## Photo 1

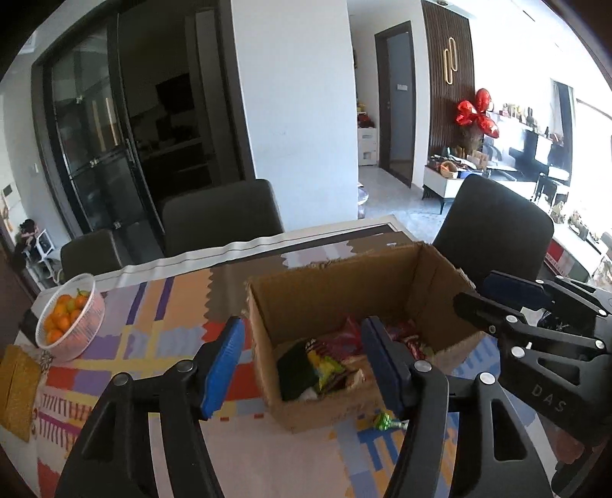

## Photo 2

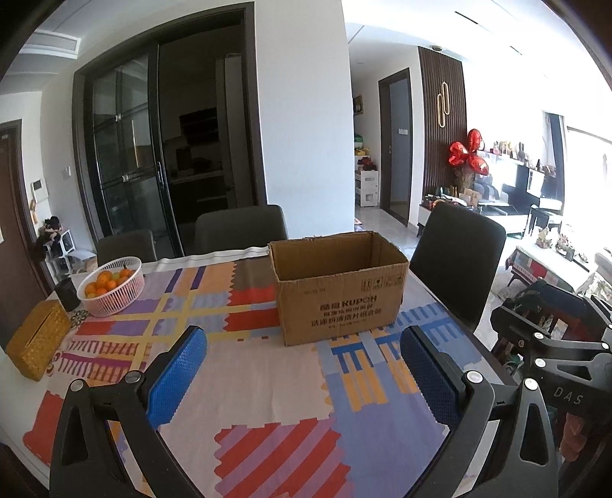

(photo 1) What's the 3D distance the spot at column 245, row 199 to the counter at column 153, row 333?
Best guess: 450 mm.
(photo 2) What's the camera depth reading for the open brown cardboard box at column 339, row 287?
About 369 mm from the camera.
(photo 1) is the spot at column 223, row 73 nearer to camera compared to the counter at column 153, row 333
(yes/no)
no
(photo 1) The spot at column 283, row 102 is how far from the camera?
Roughly 999 mm.
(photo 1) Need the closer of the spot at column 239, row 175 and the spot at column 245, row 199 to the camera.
I'd say the spot at column 245, row 199.
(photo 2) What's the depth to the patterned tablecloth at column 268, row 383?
It's 350 mm away.
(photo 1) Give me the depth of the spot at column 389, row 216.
Somewhere near 638 mm.
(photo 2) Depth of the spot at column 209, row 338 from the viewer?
That's 441 mm.
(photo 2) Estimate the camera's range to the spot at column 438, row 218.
The camera is 843 mm from the spot at column 438, row 218.
